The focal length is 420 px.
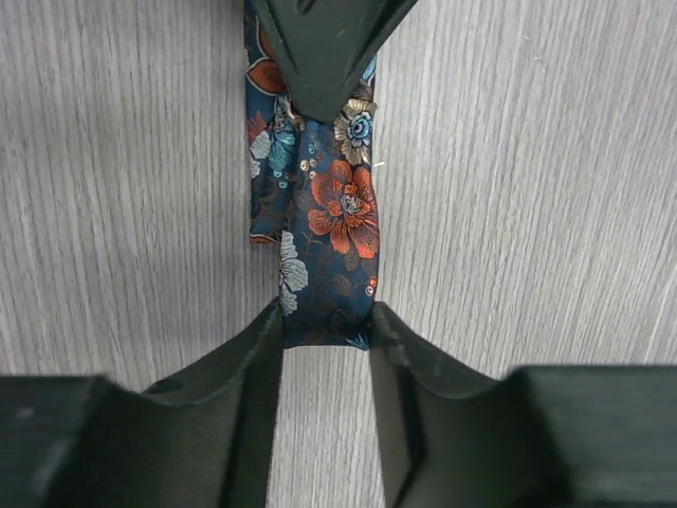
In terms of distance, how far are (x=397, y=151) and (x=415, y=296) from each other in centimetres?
6.0

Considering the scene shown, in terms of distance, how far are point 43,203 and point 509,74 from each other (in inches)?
6.84

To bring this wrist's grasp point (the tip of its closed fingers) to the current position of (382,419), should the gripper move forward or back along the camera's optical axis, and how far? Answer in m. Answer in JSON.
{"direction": "back", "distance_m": 0.038}

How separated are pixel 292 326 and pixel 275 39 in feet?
0.275

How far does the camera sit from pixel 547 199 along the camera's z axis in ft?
0.559

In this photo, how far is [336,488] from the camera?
199mm

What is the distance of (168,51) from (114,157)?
4.0 centimetres

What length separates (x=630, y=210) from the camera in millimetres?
177

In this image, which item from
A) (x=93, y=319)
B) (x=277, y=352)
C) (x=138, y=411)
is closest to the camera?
(x=138, y=411)

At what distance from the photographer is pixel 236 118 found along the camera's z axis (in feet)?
0.473

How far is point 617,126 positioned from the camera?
165 mm

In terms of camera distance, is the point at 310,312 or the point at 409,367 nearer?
the point at 409,367

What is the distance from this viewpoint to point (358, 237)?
0.133 m

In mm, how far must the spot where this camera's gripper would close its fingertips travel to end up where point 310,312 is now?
17

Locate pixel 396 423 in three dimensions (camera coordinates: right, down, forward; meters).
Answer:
(0.012, 0.037, 0.091)

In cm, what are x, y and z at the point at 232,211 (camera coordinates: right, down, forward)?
(-4.0, -1.7, 15.4)

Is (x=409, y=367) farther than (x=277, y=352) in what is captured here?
No

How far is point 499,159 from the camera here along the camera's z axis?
0.532 ft

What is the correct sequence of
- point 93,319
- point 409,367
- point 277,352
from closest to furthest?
1. point 409,367
2. point 277,352
3. point 93,319

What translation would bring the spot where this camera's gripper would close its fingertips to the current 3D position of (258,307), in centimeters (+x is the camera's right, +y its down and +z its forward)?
(-2.9, 0.2, 1.7)

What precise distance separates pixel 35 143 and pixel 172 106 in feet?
0.155

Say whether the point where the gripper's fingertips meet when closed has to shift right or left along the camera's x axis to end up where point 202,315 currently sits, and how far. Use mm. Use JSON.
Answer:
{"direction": "left", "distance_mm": 51}

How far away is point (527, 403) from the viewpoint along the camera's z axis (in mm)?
39

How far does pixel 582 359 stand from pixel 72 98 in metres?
0.236

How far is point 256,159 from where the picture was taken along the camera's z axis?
5.69 inches

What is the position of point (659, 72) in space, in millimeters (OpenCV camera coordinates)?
(125, -72, 161)
